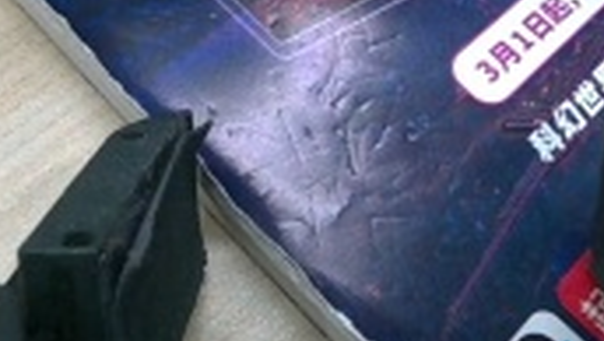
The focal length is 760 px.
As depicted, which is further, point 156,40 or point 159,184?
point 156,40

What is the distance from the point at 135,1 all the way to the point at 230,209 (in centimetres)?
3.2

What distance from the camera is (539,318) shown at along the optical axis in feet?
0.295

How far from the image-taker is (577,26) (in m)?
0.106

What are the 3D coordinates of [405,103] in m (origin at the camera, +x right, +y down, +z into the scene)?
(0.014, -0.009, 0.100)

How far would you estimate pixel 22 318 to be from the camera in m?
0.063

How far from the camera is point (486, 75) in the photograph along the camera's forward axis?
0.102 m

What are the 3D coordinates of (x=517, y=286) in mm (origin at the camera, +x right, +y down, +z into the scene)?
(26, 14, 91)

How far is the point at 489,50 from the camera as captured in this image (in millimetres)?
103

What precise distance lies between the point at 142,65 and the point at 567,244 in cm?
5.9

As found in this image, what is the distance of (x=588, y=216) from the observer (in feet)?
0.312

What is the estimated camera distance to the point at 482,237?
0.306 ft

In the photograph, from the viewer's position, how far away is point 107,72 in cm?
10.0

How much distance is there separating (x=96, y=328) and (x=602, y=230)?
59 mm

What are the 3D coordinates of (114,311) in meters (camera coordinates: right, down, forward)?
(-0.016, 0.012, 0.066)

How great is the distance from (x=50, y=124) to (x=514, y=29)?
71mm

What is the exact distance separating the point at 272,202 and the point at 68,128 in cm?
4.2

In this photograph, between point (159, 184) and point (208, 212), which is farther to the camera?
point (208, 212)

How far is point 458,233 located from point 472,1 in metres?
0.035

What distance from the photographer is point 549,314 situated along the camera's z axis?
9.0 cm
